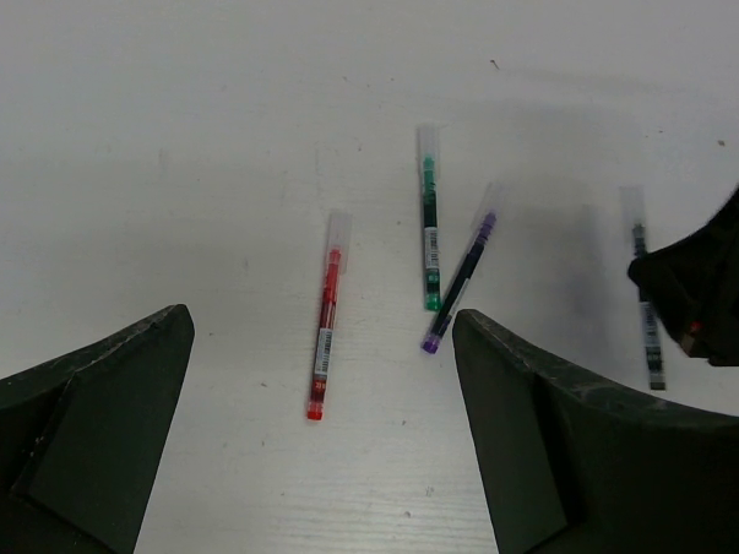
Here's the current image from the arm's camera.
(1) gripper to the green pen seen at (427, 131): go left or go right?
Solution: right
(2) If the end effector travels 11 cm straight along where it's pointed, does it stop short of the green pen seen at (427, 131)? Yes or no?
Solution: yes
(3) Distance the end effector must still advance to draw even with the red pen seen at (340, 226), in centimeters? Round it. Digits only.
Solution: 16
